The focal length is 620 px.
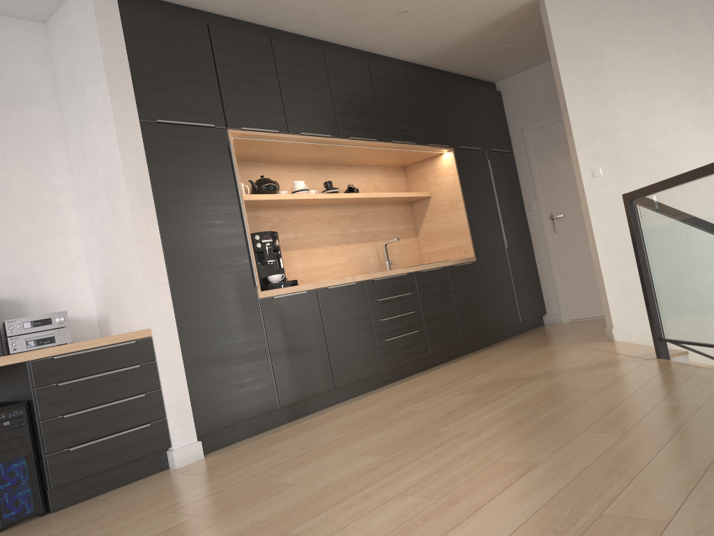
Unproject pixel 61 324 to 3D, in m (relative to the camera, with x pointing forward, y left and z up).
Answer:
(3.20, 1.53, -0.29)

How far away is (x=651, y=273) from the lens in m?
3.63

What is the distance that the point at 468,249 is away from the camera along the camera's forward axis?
5.83 m

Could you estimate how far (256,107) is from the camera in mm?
4113

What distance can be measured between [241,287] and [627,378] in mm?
2253

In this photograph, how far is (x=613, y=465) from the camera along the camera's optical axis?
2.06 metres

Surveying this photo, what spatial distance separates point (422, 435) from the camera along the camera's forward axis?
293 centimetres

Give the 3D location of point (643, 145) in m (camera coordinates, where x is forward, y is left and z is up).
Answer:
(4.72, -2.19, 0.93)

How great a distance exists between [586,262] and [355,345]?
311 centimetres

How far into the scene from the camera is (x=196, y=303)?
3.53m

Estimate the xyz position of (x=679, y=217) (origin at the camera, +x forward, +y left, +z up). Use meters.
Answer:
(3.24, -1.69, 0.26)

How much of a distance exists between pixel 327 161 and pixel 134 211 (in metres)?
2.25

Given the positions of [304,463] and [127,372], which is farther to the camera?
[127,372]

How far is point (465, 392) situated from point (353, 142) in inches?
83.8

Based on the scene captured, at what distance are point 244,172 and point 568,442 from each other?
3182mm

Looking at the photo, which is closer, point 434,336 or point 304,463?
point 304,463

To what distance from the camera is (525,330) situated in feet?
20.9

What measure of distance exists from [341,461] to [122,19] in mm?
2686

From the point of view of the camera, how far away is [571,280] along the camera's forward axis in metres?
6.46

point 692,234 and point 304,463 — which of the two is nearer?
point 304,463

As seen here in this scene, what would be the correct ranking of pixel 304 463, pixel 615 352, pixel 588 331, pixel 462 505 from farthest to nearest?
pixel 588 331 → pixel 615 352 → pixel 304 463 → pixel 462 505

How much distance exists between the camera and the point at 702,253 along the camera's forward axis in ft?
10.2

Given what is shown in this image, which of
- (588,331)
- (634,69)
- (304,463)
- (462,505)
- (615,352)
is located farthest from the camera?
(588,331)
